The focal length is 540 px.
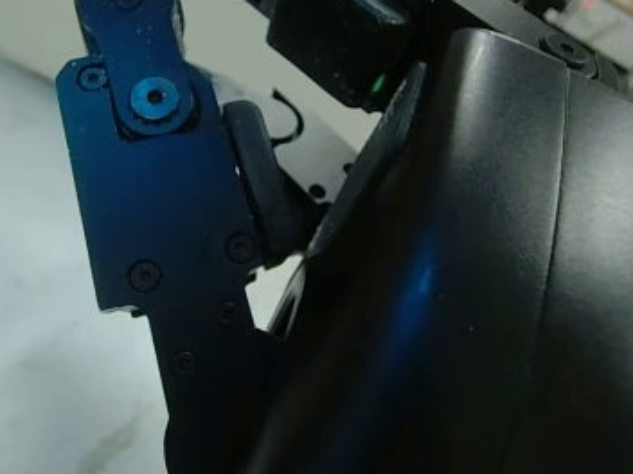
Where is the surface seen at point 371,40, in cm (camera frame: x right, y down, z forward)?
(0.9, -3.0, 8.1)

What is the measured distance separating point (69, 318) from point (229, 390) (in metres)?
0.141

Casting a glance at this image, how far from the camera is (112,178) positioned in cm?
7.1

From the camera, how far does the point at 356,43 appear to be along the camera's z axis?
8.3cm

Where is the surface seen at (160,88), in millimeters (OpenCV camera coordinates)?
(-22, -20, 72)

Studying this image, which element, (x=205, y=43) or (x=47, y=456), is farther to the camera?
(x=205, y=43)

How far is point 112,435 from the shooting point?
0.569ft

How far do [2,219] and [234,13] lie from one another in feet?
0.407

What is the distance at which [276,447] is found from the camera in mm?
61

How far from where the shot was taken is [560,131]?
2.58 inches

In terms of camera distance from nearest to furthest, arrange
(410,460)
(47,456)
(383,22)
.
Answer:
1. (410,460)
2. (383,22)
3. (47,456)

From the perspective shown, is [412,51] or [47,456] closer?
[412,51]

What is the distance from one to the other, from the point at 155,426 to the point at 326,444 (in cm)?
14.1

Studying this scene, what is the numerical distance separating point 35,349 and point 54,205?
65 mm

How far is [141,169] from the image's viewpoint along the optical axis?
0.072 metres

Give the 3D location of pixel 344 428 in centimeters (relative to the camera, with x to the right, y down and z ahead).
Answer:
(0.3, 1.8, 5.5)

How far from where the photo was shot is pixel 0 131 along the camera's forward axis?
0.231 m

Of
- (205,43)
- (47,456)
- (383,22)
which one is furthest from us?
(205,43)

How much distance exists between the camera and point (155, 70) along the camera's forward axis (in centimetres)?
7.3

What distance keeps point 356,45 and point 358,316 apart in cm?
4.6

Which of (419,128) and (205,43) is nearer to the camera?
(419,128)

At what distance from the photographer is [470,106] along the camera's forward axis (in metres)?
0.063
